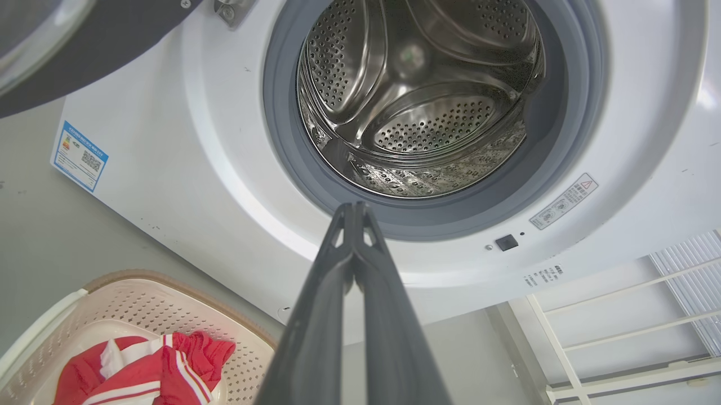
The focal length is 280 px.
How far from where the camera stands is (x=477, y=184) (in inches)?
15.78

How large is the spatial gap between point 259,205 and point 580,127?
0.40 meters

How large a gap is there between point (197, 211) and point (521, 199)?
1.446 ft

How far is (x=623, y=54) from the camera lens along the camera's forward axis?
231mm

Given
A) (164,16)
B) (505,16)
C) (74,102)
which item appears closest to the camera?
(164,16)

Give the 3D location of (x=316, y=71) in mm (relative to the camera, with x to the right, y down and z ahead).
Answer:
(-103, -300, 668)

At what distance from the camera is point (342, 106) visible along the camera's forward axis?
0.70 metres

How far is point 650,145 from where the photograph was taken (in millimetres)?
263

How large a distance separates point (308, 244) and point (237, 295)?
22.9 cm

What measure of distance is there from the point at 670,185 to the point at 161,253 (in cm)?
71.5

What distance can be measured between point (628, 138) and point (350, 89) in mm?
537

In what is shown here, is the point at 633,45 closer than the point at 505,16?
Yes

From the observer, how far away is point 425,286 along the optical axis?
0.42 m

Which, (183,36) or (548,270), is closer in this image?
(183,36)

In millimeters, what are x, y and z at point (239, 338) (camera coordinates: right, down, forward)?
(-178, 213, 411)

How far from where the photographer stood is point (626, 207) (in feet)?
0.96

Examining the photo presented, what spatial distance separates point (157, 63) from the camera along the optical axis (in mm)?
285

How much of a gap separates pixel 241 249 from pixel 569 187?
0.46 m

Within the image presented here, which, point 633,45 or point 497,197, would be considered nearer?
point 633,45

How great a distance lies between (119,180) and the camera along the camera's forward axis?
1.315 feet

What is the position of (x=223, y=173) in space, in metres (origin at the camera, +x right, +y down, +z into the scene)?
(-0.177, -0.029, 0.364)

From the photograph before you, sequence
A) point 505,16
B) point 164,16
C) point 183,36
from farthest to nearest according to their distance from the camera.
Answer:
point 505,16, point 183,36, point 164,16

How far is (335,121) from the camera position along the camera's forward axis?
2.382ft
